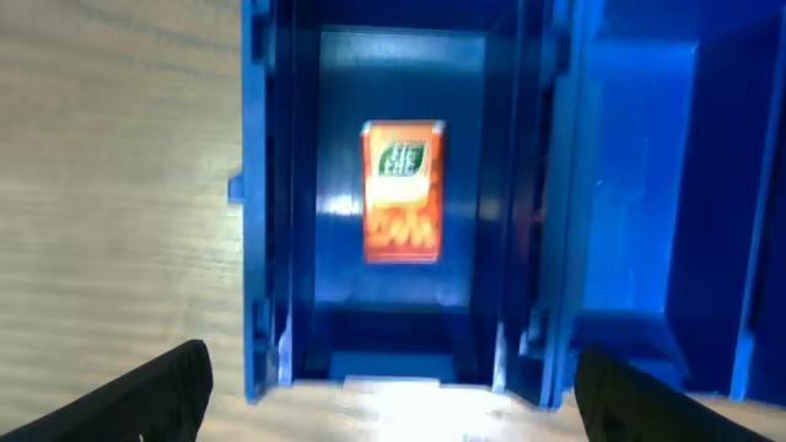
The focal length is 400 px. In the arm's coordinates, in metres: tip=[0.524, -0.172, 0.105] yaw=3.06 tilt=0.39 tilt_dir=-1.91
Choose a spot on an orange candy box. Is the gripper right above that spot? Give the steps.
Orange candy box: pixel (402, 190)
Where the gripper would land: (377, 271)
Offset right in the picture ≈ 0.010 m
Offset up in the picture ≈ 0.042 m
Picture right, in the arm's axes = (cos(yaw), sin(yaw)) = (cos(3.06), sin(3.06)) = (-0.997, 0.082)
Picture up, in the arm's axes = (-sin(yaw), cos(yaw)) = (-0.082, -0.997)
Move = offset right · picture right + offset up · picture up = 0.010 · (-0.997, 0.082) + 0.042 · (-0.082, -0.997) = (-0.013, -0.041) m
Goal = tip + move = (0.524, -0.172) + (-0.013, -0.041) = (0.511, -0.213) m
Distance to move = √((-0.013)² + (-0.041)²) = 0.043 m
Lined up (within 0.02 m)? 0.043 ≥ 0.02, so no
